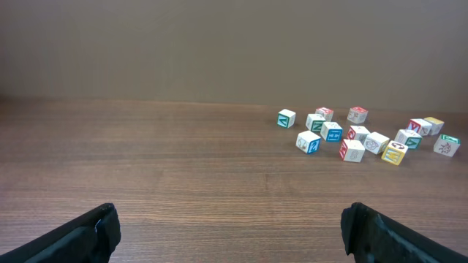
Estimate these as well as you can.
Does the pale cube at pixel x=308, y=142 measure under 19 mm across?
No.
Which way must the football cube at pixel x=408, y=137 move to reach the pale cube at pixel x=308, y=142, left or right?
Left.
Someone wants to drag the green-faced cube at pixel x=447, y=143 to the pale cube at pixel x=308, y=142. Do they drag it right or left in the picture?
Left.
